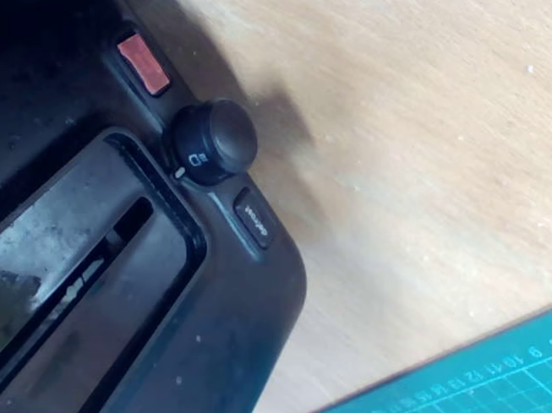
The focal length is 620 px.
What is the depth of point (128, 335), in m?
0.240
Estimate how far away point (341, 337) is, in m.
0.415
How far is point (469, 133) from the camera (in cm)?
29.1
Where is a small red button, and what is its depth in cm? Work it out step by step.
Location: (133, 50)
Edge pixels: (126, 39), (161, 89)
Size in pixels = sqrt((161 - 126)**2 + (89 - 39)**2) = 61 px
True size ~ 2.6 cm
Distance = focal length * true size / size in pixels = 620 * 2.6 / 61 = 26.4 cm
